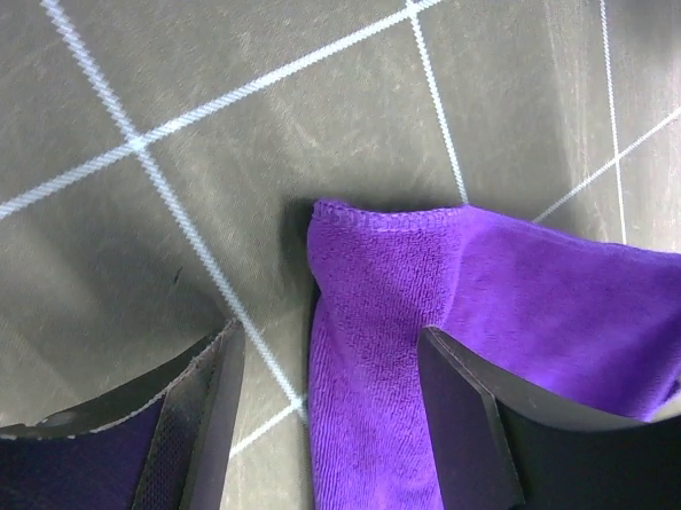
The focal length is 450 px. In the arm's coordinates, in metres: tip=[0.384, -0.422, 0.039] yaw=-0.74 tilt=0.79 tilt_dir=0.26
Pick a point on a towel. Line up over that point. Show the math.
Towel: pixel (597, 321)
Where the gripper would land: (305, 316)
Offset right in the image ≈ 0.152 m
Offset up in the image ≈ -0.021 m
Image right, in the arm's axes = (cos(yaw), sin(yaw)) = (cos(-0.74), sin(-0.74)) = (0.738, -0.674)
Image up, in the arm's axes = (-sin(yaw), cos(yaw)) = (0.674, 0.738)
Move = offset right · image right + offset up · image up = 0.152 · (0.738, -0.674) + (-0.021) · (0.674, 0.738) = (0.098, -0.118) m
New position = tip + move = (0.384, -0.422) + (0.098, -0.118) = (0.482, -0.540) m
Distance to move = √(0.098² + (-0.118)²) = 0.153 m
Lined up before moving (within 0.02 m)? 0.153 ≥ 0.02, so no
